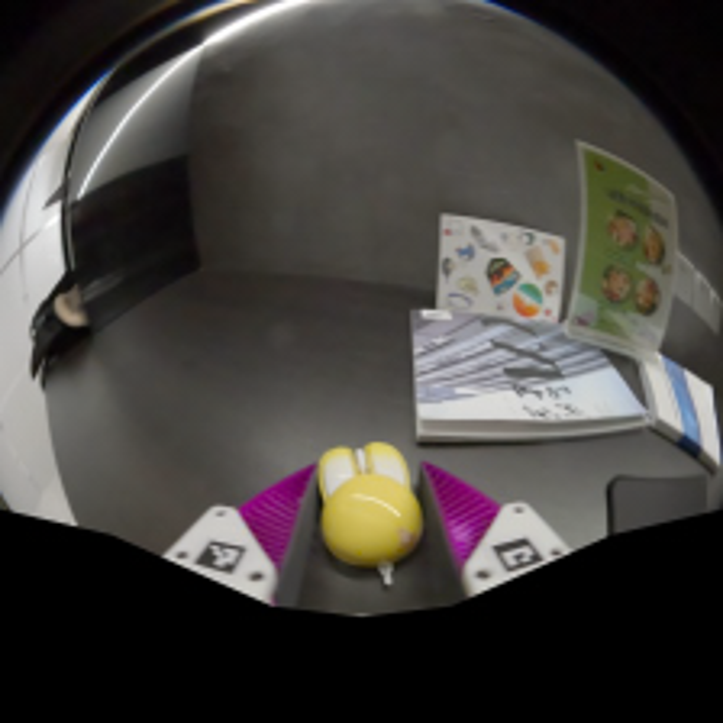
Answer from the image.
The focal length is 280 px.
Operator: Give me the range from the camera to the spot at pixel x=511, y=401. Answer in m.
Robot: Roughly 0.246 m
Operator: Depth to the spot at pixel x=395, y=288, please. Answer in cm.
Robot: Roughly 51.4 cm
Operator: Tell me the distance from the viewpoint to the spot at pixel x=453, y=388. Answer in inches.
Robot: Roughly 10.5 in
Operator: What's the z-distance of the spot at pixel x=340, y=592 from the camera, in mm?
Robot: Roughly 129 mm
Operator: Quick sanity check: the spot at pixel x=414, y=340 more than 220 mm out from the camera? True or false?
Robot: True
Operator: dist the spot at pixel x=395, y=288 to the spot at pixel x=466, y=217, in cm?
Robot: Roughly 19.2 cm
